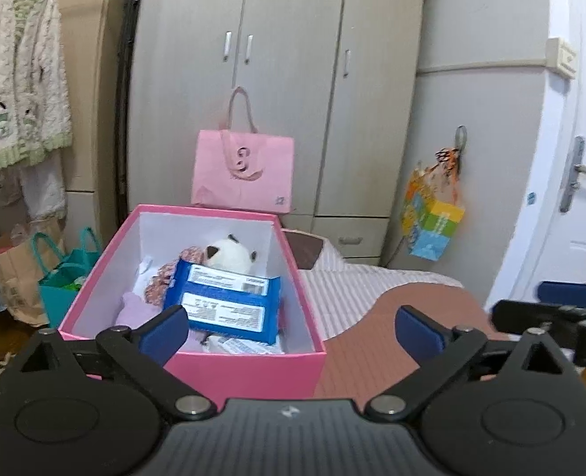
Q1. Say the depth of the spot at 148,119. [metres]
A1. Approx. 0.985 metres

Q2. What is the distance between the camera and the spot at 28,98? [metres]
A2. Approx. 0.726 metres

Q3. What depth would a depth sensor at the camera report for the spot at 216,198? [metres]
A3. Approx. 1.009 metres

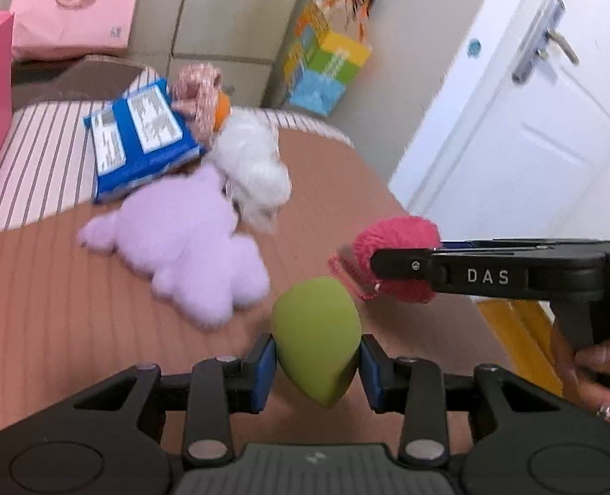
Q4. Say the depth of the spot at 303,291. [metres]
A4. Approx. 0.154 metres

Q5. What is the distance between the camera and the spot at 85,101? [metres]
A5. Approx. 0.385 metres

Q6. What depth would a depth sensor at the camera report for the spot at 399,86? [metres]
A6. Approx. 0.678 metres

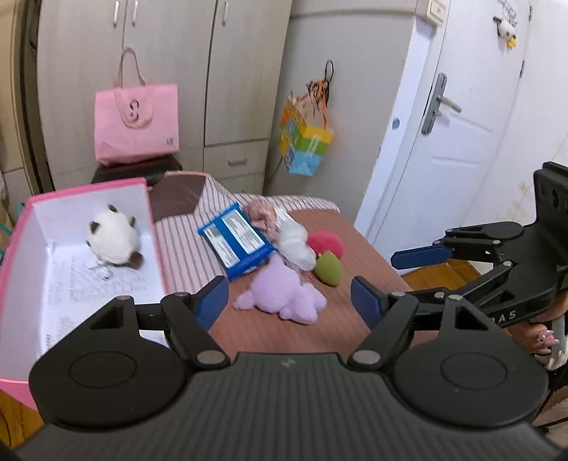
Q7. Say the depth of the spot at 163,12. [metres]
A7. Approx. 0.658 metres

Q8. What is the distance between the camera and the spot at 438,106? [metres]
A8. Approx. 0.709 metres

Q9. What depth would a depth sensor at the camera report for the spot at 364,227? [metres]
A9. Approx. 0.934 metres

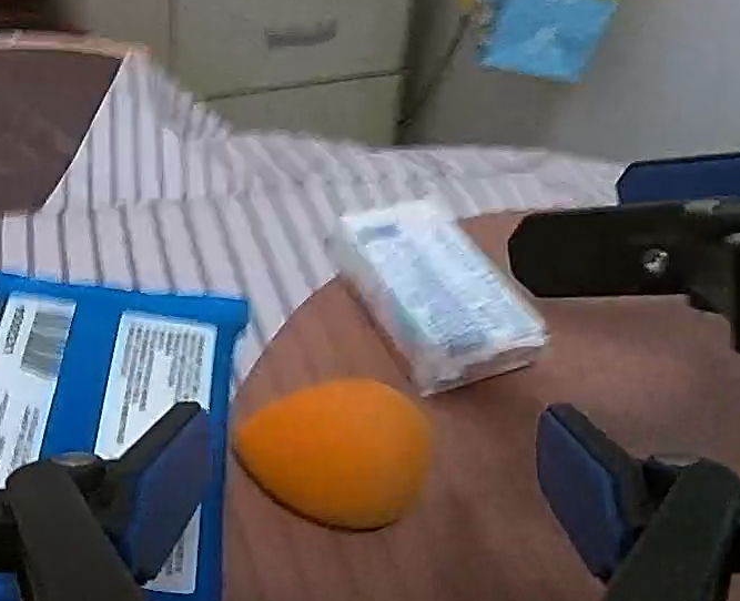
Q10. Say the depth of the spot at 98,352. [metres]
A10. Approx. 0.236 metres

Q11. What is the distance between the camera and the spot at 291,352? [metres]
A11. Approx. 0.276 metres

Q12. What depth would a depth sensor at the camera report for the spot at 442,407? [metres]
A12. Approx. 0.265 metres

